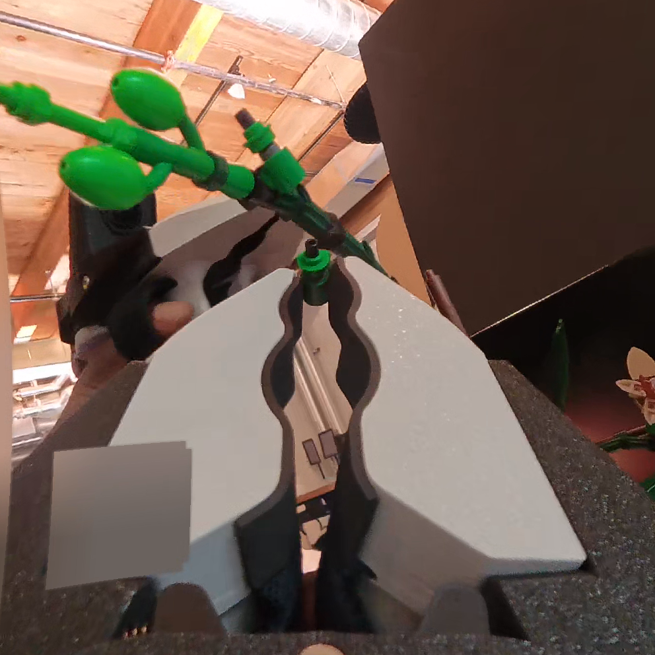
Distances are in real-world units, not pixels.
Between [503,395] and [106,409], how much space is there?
64 mm

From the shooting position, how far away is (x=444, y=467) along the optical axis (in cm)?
7.5

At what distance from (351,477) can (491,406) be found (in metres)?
0.027

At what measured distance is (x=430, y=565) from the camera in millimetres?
67

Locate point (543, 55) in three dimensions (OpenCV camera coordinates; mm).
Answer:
(173, -218, 419)

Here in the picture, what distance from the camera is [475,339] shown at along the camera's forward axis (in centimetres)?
30.0

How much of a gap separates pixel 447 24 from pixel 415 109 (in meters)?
0.083

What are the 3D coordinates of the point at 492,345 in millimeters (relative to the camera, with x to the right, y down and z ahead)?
(91, 9, 293)

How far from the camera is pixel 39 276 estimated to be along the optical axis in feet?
15.038

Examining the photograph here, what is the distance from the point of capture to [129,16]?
2.901m

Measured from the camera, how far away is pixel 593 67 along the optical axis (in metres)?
0.383

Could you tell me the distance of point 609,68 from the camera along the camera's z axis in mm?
374

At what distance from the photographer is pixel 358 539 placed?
78 millimetres

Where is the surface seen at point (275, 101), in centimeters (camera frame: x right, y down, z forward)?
(-38.9, -172.6, 399.3)

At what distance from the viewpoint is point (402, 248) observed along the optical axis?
1.712 feet
